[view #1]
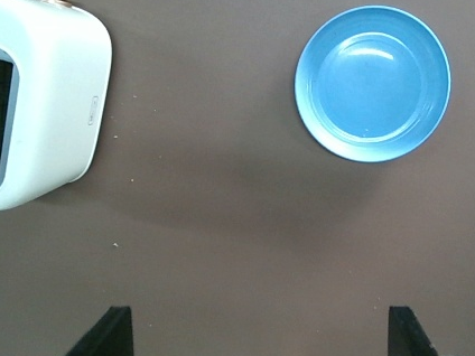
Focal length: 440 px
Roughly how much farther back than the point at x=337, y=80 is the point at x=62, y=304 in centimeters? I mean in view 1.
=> 14
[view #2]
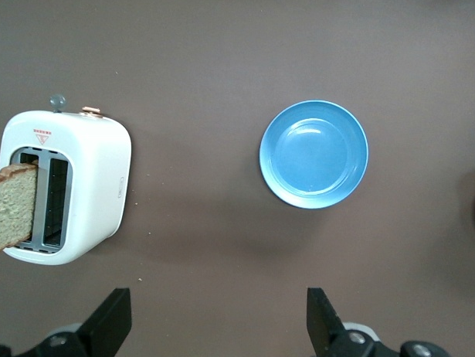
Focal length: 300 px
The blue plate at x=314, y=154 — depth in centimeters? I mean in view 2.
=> 56
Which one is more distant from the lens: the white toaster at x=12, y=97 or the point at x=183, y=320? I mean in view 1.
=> point at x=183, y=320
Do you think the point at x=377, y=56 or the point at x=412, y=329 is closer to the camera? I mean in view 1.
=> point at x=412, y=329
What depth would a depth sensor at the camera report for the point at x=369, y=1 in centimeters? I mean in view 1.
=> 53
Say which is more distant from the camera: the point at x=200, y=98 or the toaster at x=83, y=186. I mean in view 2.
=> point at x=200, y=98
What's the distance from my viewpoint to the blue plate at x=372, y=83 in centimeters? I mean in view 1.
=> 55
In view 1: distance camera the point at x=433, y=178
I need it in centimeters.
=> 57
